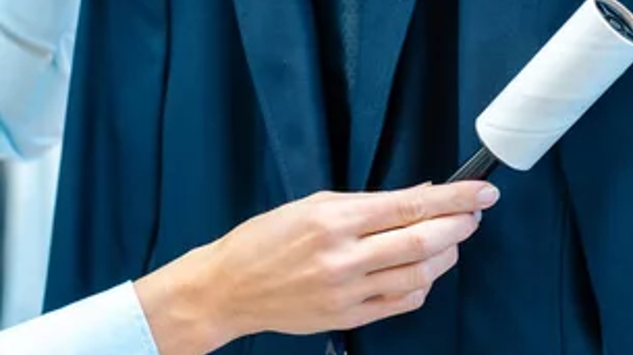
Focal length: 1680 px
<question>Find the real distance, not the image one, between the lint roller @ (557, 88) and the spot at (337, 223).
[A] 34.3 centimetres
[B] 14.2 centimetres
[C] 9.1 centimetres
[D] 22.1 centimetres</question>
<answer>B</answer>
<question>Please report the distance between the lens and the lint roller.
[A] 62.7 centimetres
[B] 92.4 centimetres</question>
<answer>B</answer>
<question>What is the direct line distance between the spot at (615, 258) and the spot at (443, 131)?
[A] 15.0 centimetres
[B] 5.8 centimetres
[C] 9.3 centimetres
[D] 3.6 centimetres</question>
<answer>A</answer>
<question>Who is nearer to the camera, the spot at (115, 77) or the spot at (337, 223)?
[A] the spot at (115, 77)
[B] the spot at (337, 223)</question>
<answer>B</answer>
<question>What's the distance from my viewpoint to the spot at (615, 258)?
[A] 98.3 centimetres
[B] 167.9 centimetres</question>
<answer>A</answer>
<question>So how far away from us is the spot at (443, 131) in this picture?
[A] 23.1 centimetres
[B] 49.7 centimetres
[C] 106.8 centimetres
[D] 10.8 centimetres</question>
<answer>C</answer>
